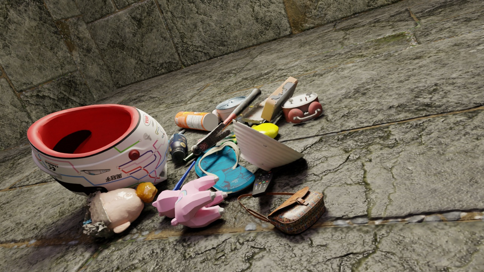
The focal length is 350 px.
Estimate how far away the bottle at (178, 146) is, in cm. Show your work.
Edge pixels: (177, 133), (178, 164)
Actual span parallel to the image plane ≈ 9.4 cm
Span in pixels = √((178 - 177)² + (164 - 133)²) = 31 px
Distance from the camera = focal length · actual span / span in pixels = 350 · 9.4 / 31 = 106.1 cm
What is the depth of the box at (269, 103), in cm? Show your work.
Edge pixels: (245, 122), (297, 80)
Actual span parallel to the image plane ≈ 21.3 cm
Span in pixels = √((297 - 245)² + (122 - 80)²) = 67 px
Distance from the camera = focal length · actual span / span in pixels = 350 · 21.3 / 67 = 111.3 cm
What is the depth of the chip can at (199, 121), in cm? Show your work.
Edge pixels: (174, 117), (218, 123)
Actual span parallel to the image plane ≈ 15.9 cm
Span in pixels = √((218 - 174)² + (123 - 117)²) = 44 px
Distance from the camera = focal length · actual span / span in pixels = 350 · 15.9 / 44 = 126.5 cm
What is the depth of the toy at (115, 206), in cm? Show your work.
Edge pixels: (83, 233), (156, 187)
Actual span parallel to the image plane ≈ 19.2 cm
Span in pixels = √((156 - 83)² + (233 - 187)²) = 86 px
Distance from the camera = focal length · actual span / span in pixels = 350 · 19.2 / 86 = 78.1 cm
